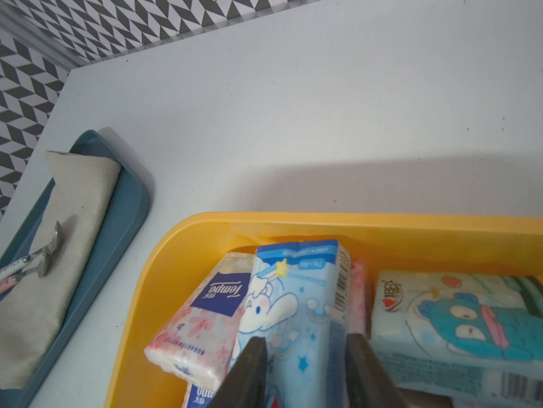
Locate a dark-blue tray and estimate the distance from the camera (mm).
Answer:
(123, 219), 285 mm

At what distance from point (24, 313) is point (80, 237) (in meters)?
0.113

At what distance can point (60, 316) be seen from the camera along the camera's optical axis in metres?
0.269

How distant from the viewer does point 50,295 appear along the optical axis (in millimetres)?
285

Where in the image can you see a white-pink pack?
[197, 317]

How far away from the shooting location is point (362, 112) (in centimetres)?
18.8

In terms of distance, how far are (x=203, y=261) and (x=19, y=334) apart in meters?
0.303

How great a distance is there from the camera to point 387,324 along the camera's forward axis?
0.307ft

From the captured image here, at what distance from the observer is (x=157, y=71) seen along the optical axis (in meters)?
0.364

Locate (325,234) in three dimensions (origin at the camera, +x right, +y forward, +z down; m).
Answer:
(0.027, 0.110, 0.014)

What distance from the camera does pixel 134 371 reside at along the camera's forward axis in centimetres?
13.4

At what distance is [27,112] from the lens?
0.518 meters

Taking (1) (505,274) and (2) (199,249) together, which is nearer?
(1) (505,274)

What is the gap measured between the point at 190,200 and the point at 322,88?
0.555ft

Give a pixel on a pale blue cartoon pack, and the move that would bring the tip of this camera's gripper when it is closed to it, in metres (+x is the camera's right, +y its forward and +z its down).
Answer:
[298,300], offset (0.001, 0.001, -0.016)

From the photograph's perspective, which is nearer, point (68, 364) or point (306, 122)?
point (306, 122)

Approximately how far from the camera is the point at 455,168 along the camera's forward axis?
145 millimetres

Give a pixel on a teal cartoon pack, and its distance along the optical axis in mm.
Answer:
[461,317], 86 mm

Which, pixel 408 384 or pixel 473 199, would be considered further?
pixel 473 199

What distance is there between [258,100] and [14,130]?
0.571 meters

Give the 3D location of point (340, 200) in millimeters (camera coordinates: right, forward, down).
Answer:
(54, 174, -2)
